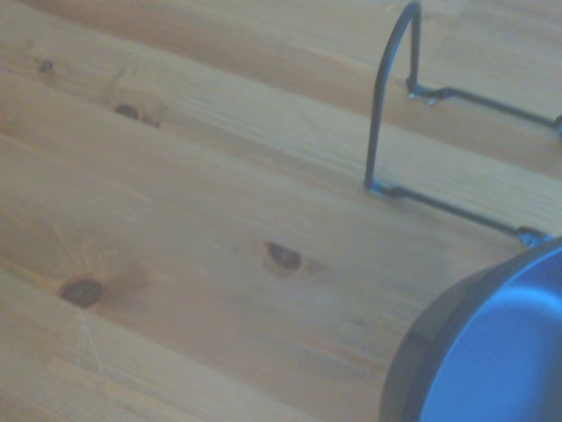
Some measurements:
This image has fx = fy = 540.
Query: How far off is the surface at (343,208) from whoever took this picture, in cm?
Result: Approximately 34.7 cm
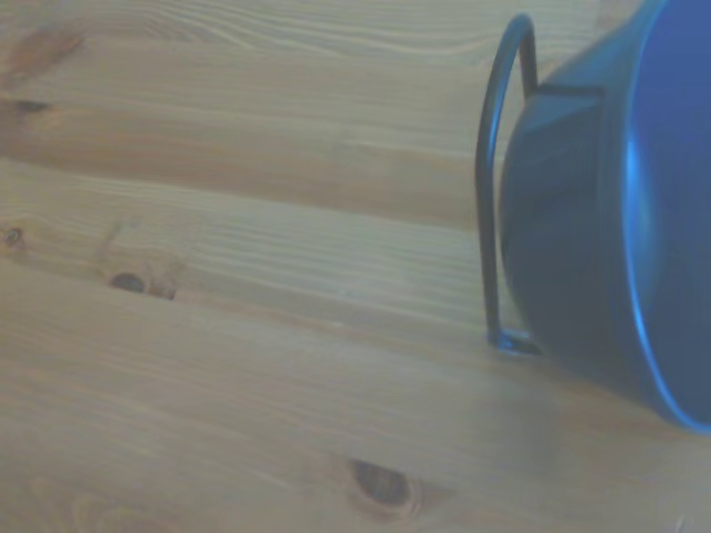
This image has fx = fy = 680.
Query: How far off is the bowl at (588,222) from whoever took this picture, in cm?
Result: Approximately 17.1 cm
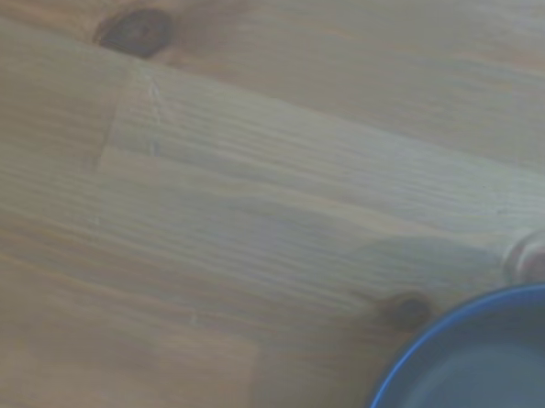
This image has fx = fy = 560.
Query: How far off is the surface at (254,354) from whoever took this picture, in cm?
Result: Approximately 21.7 cm
